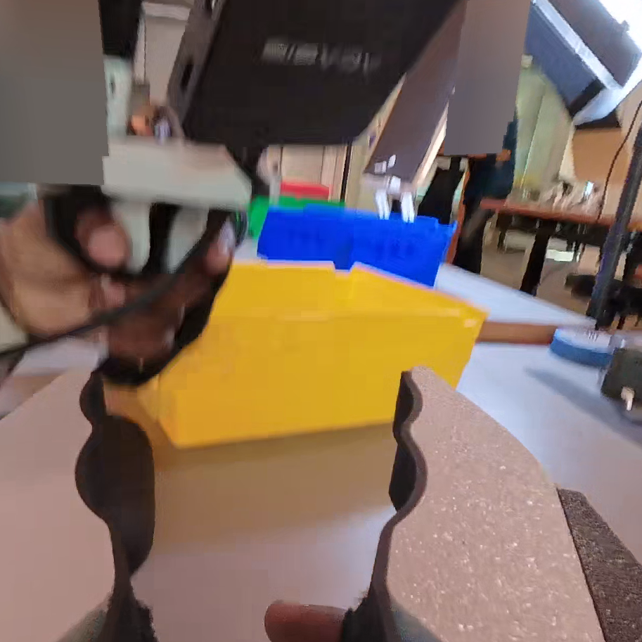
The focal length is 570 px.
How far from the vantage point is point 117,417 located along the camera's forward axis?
1.288 ft

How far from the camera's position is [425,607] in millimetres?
69

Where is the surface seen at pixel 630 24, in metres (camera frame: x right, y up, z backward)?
(0.388, 0.368, -0.842)

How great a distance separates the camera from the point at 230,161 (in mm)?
179

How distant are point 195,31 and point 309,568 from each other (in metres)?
0.25

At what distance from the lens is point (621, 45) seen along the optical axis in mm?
838

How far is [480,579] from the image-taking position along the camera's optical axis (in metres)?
0.07

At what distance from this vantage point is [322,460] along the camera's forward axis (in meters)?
0.42

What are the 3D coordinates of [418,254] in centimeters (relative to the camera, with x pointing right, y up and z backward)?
(13.7, 8.9, -87.7)

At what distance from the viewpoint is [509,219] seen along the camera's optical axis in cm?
326.9

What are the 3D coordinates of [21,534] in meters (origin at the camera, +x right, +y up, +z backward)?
(-0.042, -0.030, -0.072)

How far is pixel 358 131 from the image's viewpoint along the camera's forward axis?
0.592 ft

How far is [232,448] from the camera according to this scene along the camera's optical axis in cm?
41.6
